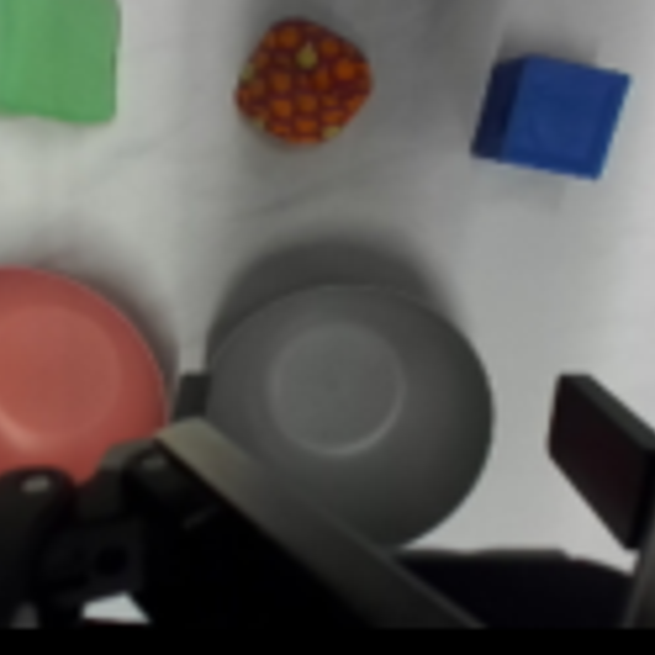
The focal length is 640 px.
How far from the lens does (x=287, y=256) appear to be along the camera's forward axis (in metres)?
0.406

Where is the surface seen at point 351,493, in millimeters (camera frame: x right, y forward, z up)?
(15, 436, -111)

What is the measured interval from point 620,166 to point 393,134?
0.141 m

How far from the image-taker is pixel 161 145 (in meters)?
0.379

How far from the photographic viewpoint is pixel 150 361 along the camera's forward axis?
0.390 m

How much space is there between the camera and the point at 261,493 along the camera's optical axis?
0.092 m

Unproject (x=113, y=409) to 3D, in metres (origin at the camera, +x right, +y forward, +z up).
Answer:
(-0.144, 0.420, -0.055)

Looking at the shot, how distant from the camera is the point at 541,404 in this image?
0.451 meters

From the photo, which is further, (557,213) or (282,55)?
(557,213)

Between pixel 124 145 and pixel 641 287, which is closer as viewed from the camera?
pixel 124 145

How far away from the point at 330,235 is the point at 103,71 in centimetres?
16.6

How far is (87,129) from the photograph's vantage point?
372mm

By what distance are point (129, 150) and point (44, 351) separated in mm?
143

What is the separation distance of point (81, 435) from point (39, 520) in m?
0.357

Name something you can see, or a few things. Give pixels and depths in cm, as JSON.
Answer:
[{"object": "blue cube", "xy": [551, 118], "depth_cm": 34.8}, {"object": "light green block", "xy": [34, 39], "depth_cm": 31.7}, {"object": "pink bowl", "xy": [13, 388], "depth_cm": 40.9}, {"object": "larger grey bowl", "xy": [351, 393], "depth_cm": 43.3}]

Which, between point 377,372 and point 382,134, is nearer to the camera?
point 382,134

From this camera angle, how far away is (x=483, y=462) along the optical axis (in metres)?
0.390

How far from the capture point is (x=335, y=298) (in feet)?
1.319
